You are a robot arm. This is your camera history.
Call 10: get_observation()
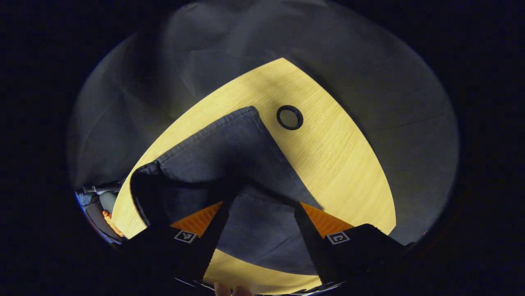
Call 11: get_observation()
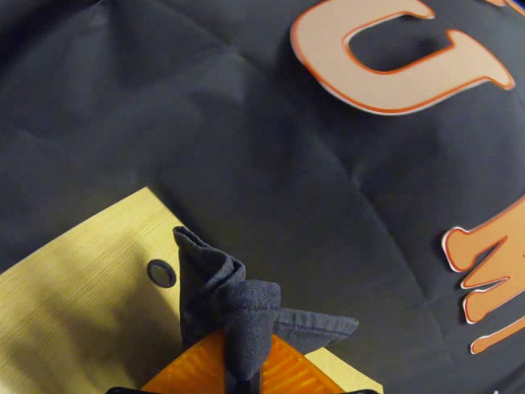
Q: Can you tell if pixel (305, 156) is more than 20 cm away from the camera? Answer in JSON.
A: {"result": true}
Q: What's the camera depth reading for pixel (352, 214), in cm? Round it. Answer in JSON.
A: {"result_cm": 45}
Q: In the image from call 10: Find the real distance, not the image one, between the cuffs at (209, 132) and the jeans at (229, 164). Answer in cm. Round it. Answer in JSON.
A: {"result_cm": 8}
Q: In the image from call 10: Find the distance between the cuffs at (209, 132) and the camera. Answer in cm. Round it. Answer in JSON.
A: {"result_cm": 23}
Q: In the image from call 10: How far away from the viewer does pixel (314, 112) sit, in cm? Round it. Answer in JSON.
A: {"result_cm": 30}
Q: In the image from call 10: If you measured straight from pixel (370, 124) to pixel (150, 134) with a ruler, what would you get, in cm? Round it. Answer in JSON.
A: {"result_cm": 103}
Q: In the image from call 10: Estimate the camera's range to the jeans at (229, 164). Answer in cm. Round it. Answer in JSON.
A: {"result_cm": 23}
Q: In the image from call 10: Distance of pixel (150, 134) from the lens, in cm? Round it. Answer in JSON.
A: {"result_cm": 57}
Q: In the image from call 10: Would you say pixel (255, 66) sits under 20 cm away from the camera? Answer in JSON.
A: {"result": false}
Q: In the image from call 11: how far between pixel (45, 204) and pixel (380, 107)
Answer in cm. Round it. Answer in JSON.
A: {"result_cm": 74}
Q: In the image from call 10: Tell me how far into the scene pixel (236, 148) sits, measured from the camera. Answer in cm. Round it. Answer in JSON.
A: {"result_cm": 23}
